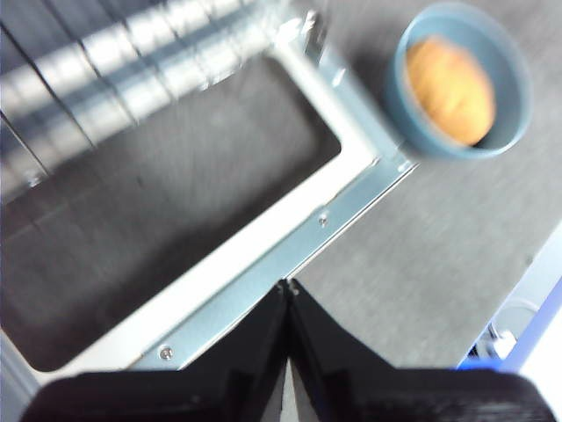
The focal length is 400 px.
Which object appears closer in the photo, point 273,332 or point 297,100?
point 273,332

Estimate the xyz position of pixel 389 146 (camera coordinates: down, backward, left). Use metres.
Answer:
(-0.047, -0.289, -0.074)

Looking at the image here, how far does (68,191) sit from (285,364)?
0.210 m

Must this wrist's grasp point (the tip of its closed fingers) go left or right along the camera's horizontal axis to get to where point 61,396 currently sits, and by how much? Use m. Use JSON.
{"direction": "left", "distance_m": 0.031}

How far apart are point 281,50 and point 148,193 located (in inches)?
5.56

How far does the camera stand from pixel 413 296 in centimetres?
31.6

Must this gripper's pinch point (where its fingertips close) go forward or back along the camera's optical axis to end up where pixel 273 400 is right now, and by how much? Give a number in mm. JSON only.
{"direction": "back", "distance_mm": 28}

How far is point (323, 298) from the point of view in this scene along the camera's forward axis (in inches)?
11.59

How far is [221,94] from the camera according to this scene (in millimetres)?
308

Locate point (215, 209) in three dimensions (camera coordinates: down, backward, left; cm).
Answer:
(-0.1, -28.5, 5.1)

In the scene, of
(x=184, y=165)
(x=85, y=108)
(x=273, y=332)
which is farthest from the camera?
(x=184, y=165)

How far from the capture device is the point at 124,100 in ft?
0.795

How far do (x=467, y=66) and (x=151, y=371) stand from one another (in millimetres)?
320

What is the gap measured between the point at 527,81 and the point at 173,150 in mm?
367

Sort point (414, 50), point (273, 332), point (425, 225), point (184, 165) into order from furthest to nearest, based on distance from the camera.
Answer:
point (425, 225)
point (414, 50)
point (184, 165)
point (273, 332)

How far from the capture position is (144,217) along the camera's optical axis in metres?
0.269

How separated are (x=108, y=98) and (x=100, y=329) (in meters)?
0.141

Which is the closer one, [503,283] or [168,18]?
[168,18]

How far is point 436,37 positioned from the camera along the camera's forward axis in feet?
1.097

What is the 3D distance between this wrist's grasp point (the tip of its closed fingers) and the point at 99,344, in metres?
0.137

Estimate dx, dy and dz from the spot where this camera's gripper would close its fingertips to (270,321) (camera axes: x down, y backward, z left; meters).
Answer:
(-0.002, 0.025, 0.005)

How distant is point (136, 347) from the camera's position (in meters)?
0.213

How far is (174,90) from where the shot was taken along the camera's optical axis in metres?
0.253

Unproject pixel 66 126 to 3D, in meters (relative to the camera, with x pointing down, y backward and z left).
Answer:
(-0.051, -0.240, 0.132)

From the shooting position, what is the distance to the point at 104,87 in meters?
0.243

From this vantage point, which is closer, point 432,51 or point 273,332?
point 273,332

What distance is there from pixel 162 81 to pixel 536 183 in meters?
0.348
